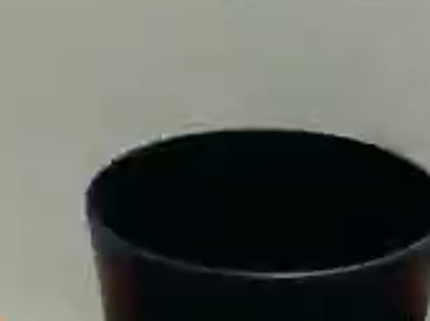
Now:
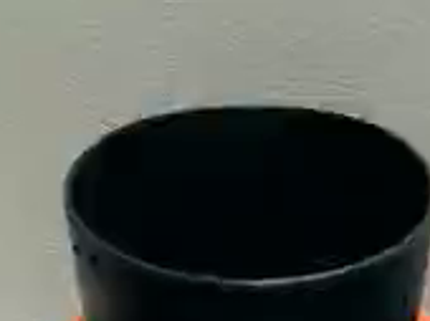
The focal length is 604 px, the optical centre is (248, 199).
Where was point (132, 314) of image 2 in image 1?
moved
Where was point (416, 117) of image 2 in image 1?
[416, 128]
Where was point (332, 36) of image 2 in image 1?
[338, 55]
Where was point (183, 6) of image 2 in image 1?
[202, 29]
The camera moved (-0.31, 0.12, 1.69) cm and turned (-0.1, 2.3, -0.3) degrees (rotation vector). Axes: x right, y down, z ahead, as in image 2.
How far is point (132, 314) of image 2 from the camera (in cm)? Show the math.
Same point in image 1: it moved, so can't triangulate
Estimated depth ≈ 10.2 cm
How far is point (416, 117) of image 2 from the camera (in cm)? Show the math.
Same point in image 1: (416, 128)
Lens distortion: small
Without the rotation = (416, 128) rotated by (0.1, -2.3, 0.3) degrees = (391, 128)
Shift in x = 391 - 416 = -25 px
Pixels from centre = 391 - 248 = 143 px
Depth = (focal length · move right - pixels from centre · move ahead) / shift = (604 · (-0.31) - 143 · 1.69) / (-25) = (-187.24 - 241.67) / (-25) = -428.91 / (-25) = 17.2 cm
